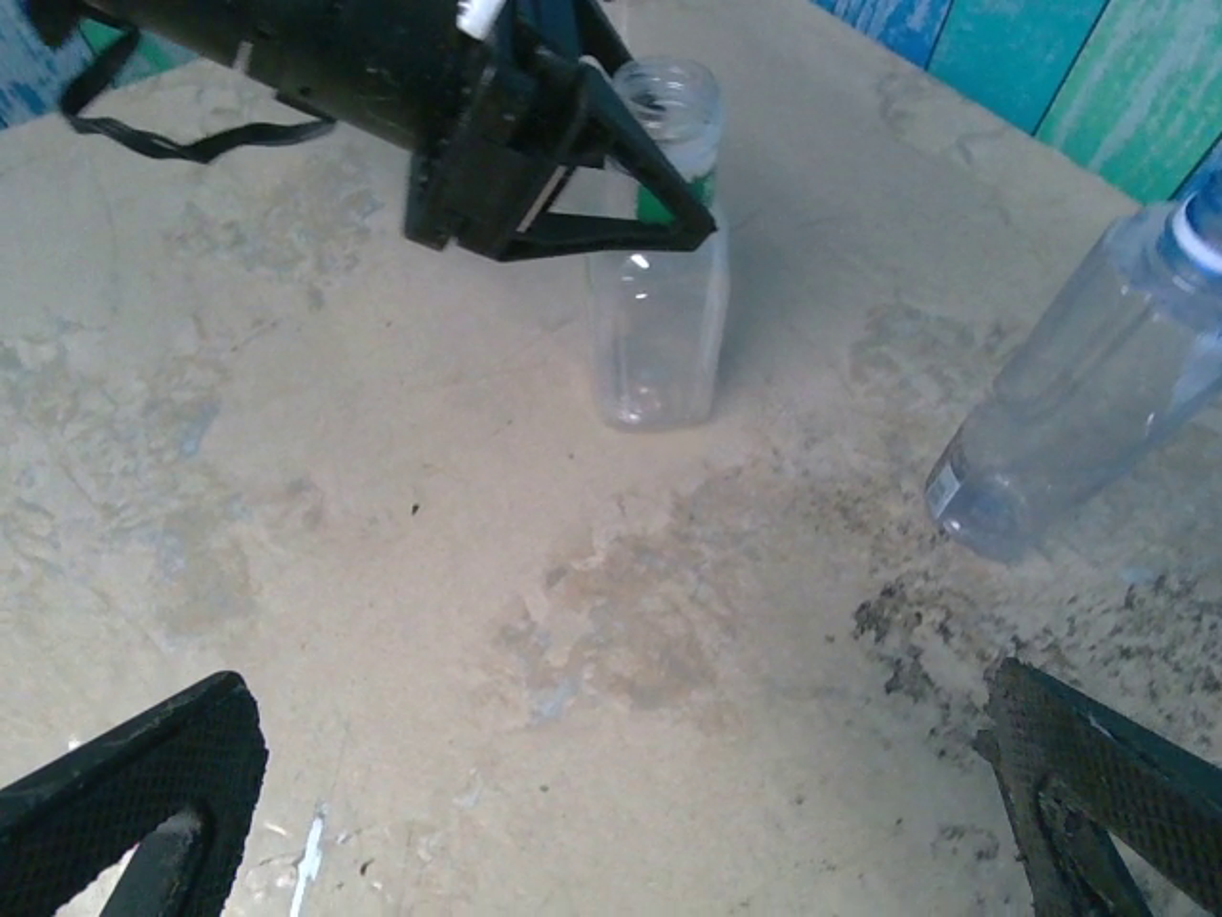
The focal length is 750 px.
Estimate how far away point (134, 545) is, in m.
0.34
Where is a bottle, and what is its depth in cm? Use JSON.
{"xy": [1117, 363], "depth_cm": 21.9}
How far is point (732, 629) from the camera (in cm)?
31.5
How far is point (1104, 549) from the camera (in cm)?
33.0
